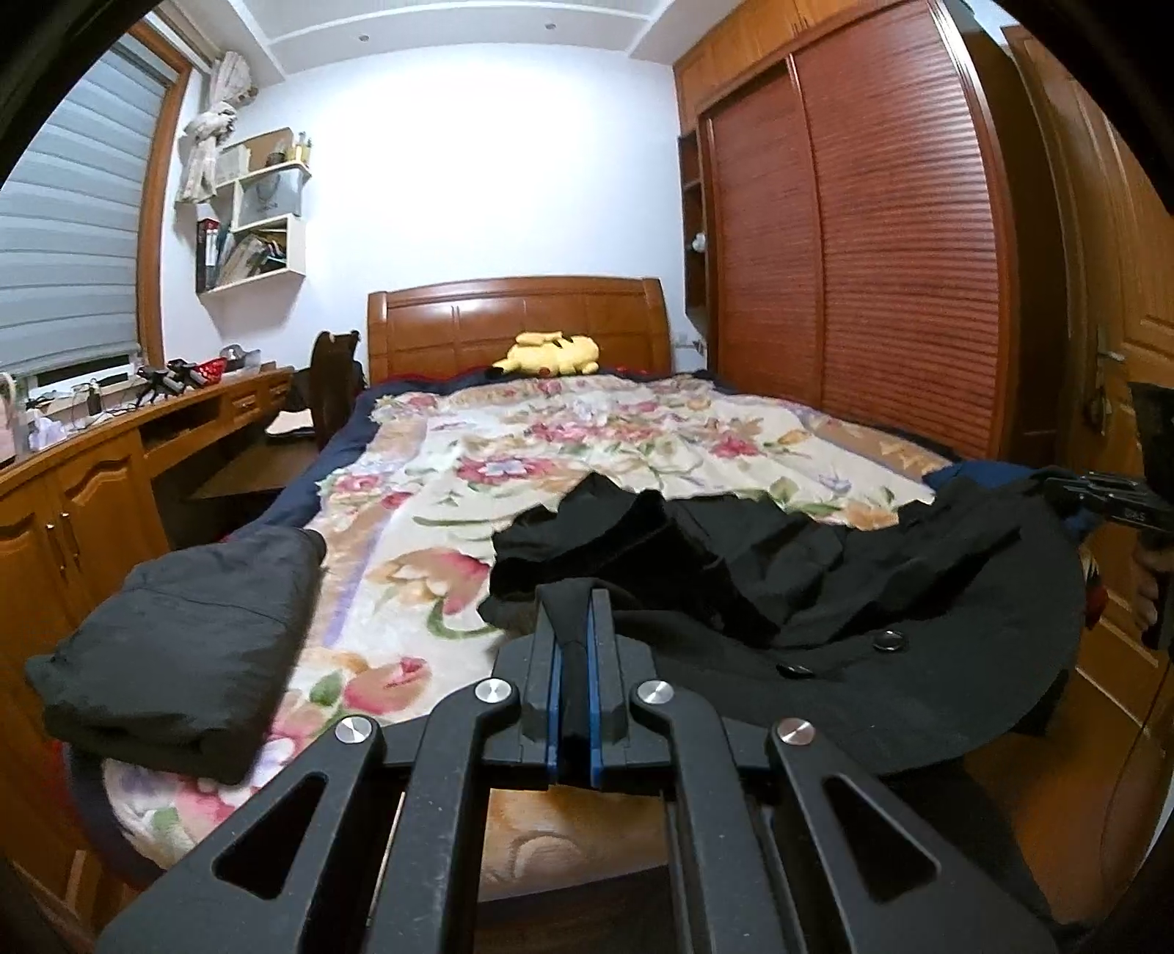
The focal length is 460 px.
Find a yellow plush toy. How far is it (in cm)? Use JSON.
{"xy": [540, 352], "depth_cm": 184.8}
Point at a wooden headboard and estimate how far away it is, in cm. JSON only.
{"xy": [434, 329], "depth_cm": 187.6}
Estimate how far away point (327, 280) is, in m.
1.75
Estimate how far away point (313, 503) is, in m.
0.76
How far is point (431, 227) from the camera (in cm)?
178.4
